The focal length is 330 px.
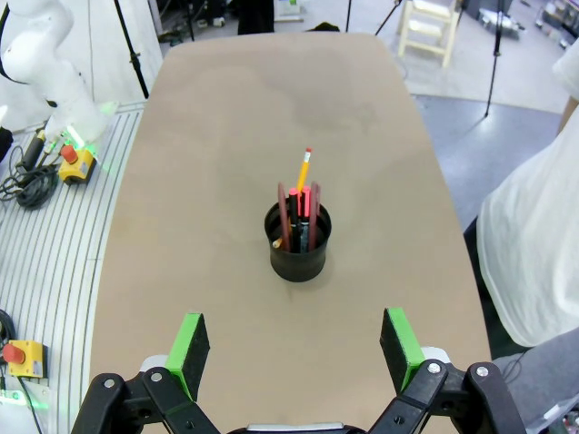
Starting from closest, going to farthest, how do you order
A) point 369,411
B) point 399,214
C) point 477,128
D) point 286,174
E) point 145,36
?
point 369,411
point 399,214
point 286,174
point 145,36
point 477,128

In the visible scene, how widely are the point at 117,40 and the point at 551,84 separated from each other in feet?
11.796

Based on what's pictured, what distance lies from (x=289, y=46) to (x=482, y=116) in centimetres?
184.3

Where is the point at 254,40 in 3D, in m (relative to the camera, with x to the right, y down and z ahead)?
(-0.094, -0.482, 0.811)

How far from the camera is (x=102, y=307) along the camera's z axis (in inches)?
17.62

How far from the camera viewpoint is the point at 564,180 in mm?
372

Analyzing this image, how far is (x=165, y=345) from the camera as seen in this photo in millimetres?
421

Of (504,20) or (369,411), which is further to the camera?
(504,20)

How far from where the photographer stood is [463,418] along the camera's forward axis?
8.4cm

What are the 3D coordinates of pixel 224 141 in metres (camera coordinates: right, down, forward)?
(-0.123, -0.145, 0.614)

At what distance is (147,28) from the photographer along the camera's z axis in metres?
1.644

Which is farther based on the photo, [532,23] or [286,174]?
[532,23]

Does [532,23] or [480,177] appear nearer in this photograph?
[480,177]

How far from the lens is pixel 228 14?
274.5cm

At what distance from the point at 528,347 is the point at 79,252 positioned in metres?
1.016

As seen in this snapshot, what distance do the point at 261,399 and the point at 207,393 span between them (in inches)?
2.85

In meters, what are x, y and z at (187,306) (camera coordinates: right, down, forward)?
(-0.147, 0.129, 0.451)

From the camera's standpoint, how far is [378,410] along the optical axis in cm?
37.0

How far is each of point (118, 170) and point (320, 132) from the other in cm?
51.6

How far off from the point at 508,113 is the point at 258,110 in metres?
2.272

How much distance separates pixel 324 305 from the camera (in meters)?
0.450

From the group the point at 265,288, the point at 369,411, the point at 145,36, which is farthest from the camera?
the point at 145,36

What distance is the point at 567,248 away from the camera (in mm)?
374
